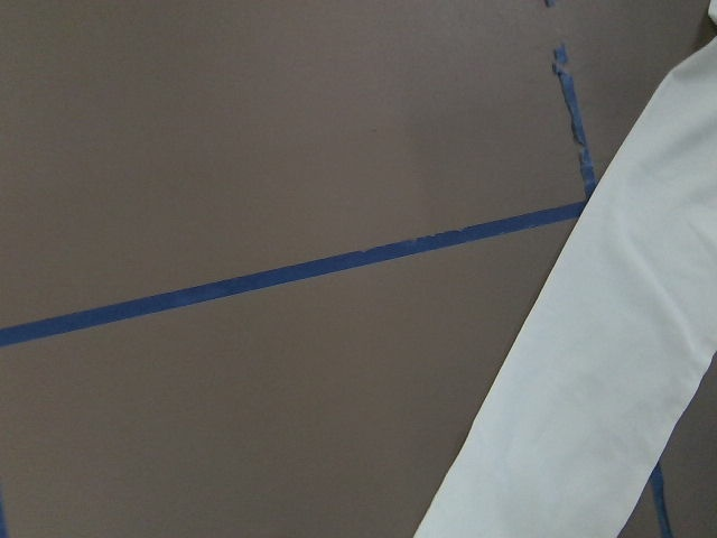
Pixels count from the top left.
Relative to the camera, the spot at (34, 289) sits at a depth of 298 mm.
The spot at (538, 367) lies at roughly 341 mm from the camera.
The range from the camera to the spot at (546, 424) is 338 mm.
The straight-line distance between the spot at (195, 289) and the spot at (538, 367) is 223 mm.
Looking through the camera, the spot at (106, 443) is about 301 mm away.
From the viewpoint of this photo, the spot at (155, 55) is 316 mm away.
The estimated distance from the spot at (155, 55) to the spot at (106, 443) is 232 mm.
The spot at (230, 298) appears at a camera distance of 316 mm.
